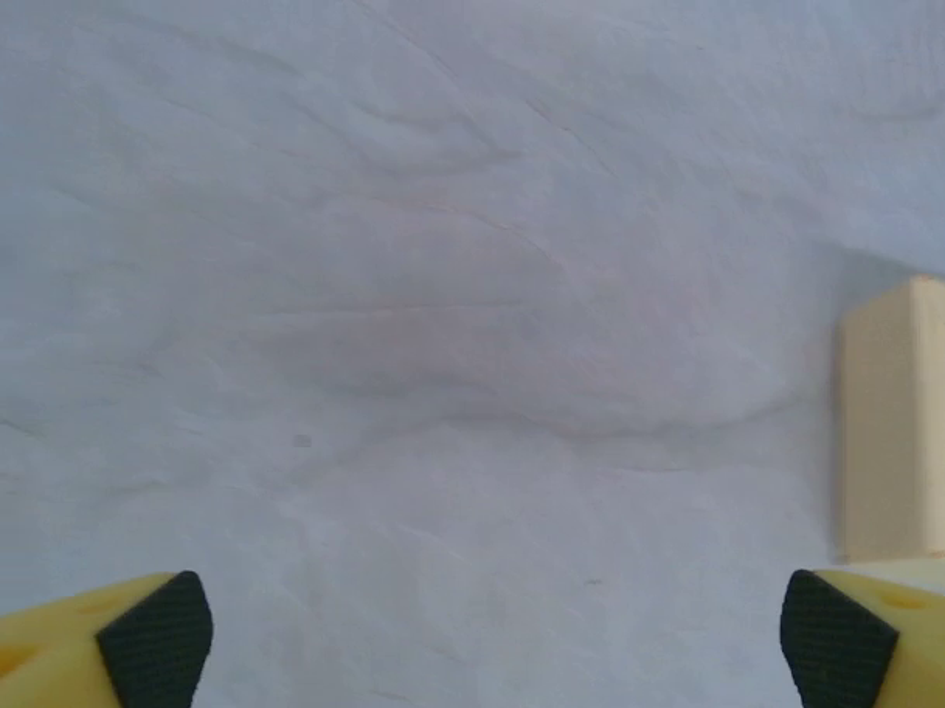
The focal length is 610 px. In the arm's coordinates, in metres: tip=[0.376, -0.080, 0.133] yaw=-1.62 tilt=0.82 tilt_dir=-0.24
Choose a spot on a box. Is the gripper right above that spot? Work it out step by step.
Box: pixel (916, 419)
Going straight down, the gripper lands at: (422, 600)
Error right in the image: about 0.168 m
Error up in the image: about 0.057 m
Image right, in the arm's axes = (cos(yaw), sin(yaw)) = (cos(-1.62), sin(-1.62)) = (-0.049, -0.999)
Image up, in the arm's axes = (-sin(yaw), cos(yaw)) = (0.999, -0.049)
Move = error right * image right + error up * image up = 0.168 * (-0.049, -0.999) + 0.057 * (0.999, -0.049) = (0.049, -0.171) m
Target = tip + move = (0.376, -0.080) + (0.049, -0.171) = (0.425, -0.251) m
Distance to move = sqrt(0.049^2 + (-0.171)^2) = 0.178 m
Lined up (within 0.02 m)? 0.178 >= 0.02, so no
